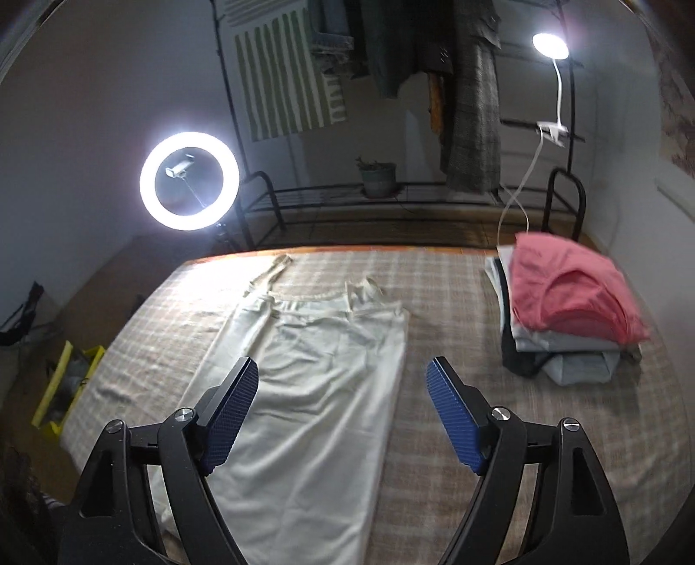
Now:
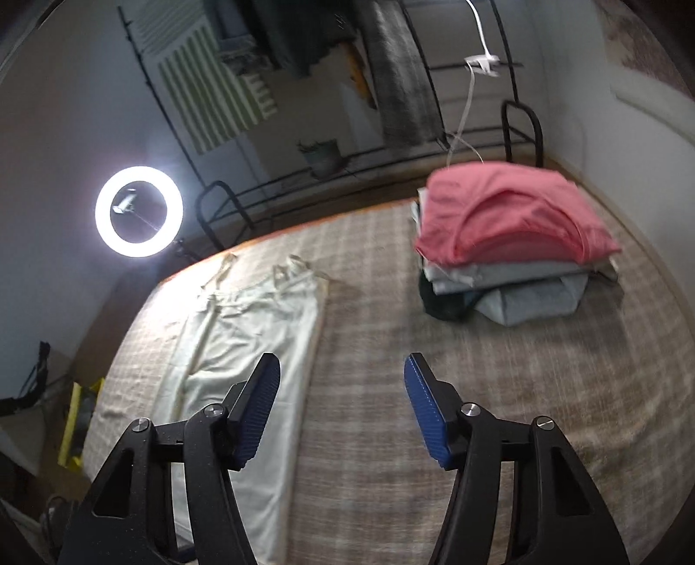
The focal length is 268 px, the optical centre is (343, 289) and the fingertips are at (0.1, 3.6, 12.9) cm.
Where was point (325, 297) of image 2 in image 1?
[407, 331]
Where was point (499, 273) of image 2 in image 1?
[565, 341]
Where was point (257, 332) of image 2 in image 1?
[330, 352]
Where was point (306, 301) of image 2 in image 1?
[390, 331]
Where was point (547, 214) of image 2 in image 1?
[606, 299]
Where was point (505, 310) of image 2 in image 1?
[563, 373]
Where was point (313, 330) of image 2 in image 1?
[400, 364]
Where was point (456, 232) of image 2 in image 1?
[541, 300]
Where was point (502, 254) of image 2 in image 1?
[570, 326]
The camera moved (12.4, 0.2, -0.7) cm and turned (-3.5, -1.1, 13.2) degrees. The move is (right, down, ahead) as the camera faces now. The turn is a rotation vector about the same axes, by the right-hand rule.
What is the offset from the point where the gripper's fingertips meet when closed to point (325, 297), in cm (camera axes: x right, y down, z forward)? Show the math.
Match in image 1: (407, 331)
Lens distortion: small
Without the rotation = (407, 331) rotated by (3.5, 1.1, -13.2) degrees = (418, 298)
Disparity in x = 418 − 325 = 93 px
Pixels from centre = 418 − 343 = 75 px
Depth = (focal length × move right − pixels from centre × move ahead) / disparity = (268 × 12.4 − 75 × (-0.7)) / 93 = (3323.2 − (-52.5)) / 93 = 3375.7 / 93 = 36.3 cm
Right of the camera = (x − centre x) × depth / focal length = (325 − 343) × 36.3 / 268 = -2.4 cm
Down from the camera = (y − centre y) × depth / focal length = (297 − 289) × 36.3 / 268 = 1.1 cm
Offset = (right, down, depth) − fingertips = (-2.4, 1.1, 36.3) − (0.1, 3.6, 12.9) = (-2.5, -2.5, 23.4) cm
Between the fingers? no
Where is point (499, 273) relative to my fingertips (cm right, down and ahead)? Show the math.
Match in image 1: (565, 341)
Lens distortion: too large to triangulate
Depth by eye ≈ 24.0 cm
Right of the camera ≈ 16.0 cm
Down from the camera ≈ -1.6 cm
Offset = (right, down, depth) − fingertips = (16.0, -1.6, 24.0) − (0.1, 3.6, 12.9) = (15.9, -5.2, 11.1) cm
Between the fingers? no
